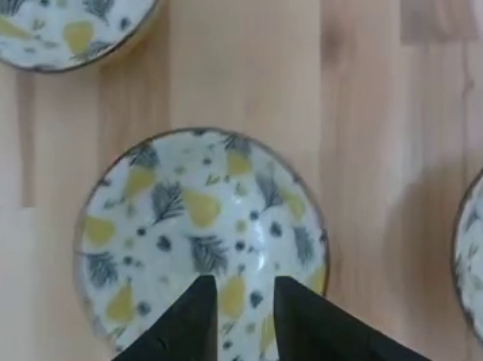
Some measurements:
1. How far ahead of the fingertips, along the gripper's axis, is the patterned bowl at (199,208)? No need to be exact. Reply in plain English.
Measured along the approach axis, the fingertips are short of the patterned bowl at (199,208) by 14 cm.
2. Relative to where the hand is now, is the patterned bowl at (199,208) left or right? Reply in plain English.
Horizontally, the patterned bowl at (199,208) is offset from the gripper to the left.
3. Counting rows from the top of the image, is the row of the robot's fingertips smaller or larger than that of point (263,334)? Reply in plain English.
The row number is smaller for the robot's fingertips.
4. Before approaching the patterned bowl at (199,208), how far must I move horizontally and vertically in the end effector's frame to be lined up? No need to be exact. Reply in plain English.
Aligning the claw with the patterned bowl at (199,208) in the end effector's frame takes 1 cm to the left and 3 cm down.
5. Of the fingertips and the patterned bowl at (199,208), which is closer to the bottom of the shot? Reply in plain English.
The fingertips are nearer the bottom of the shot than the patterned bowl at (199,208).
